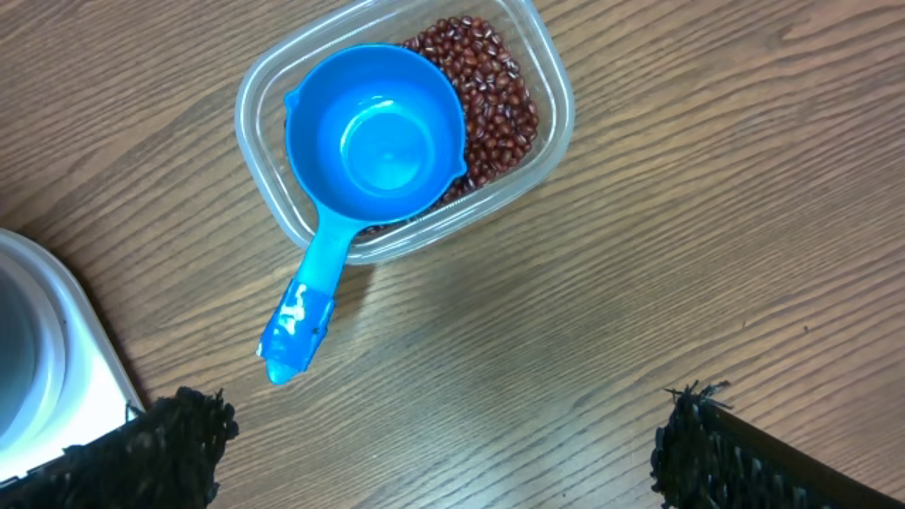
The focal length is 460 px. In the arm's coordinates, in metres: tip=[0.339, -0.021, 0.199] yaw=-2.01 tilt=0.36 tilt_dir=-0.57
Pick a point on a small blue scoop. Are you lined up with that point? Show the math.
Small blue scoop: at (375, 122)
Where the gripper would land: (434, 281)
Error right in the image: about -0.034 m
Error up in the image: about 0.097 m
Image right, in the arm's axes = (cos(yaw), sin(yaw)) = (cos(-2.01), sin(-2.01)) = (-0.425, -0.905)
Image up, in the arm's axes = (-sin(yaw), cos(yaw)) = (0.905, -0.425)
Move = error right * image right + error up * image up = -0.034 * (-0.425, -0.905) + 0.097 * (0.905, -0.425) = (0.102, -0.010) m
Goal = tip + move = (0.339, -0.021) + (0.102, -0.010) = (0.441, -0.031) m
Distance to move = sqrt(0.102^2 + (-0.010)^2) = 0.102 m
Lined up (within 0.02 m)? 0.102 >= 0.02, so no
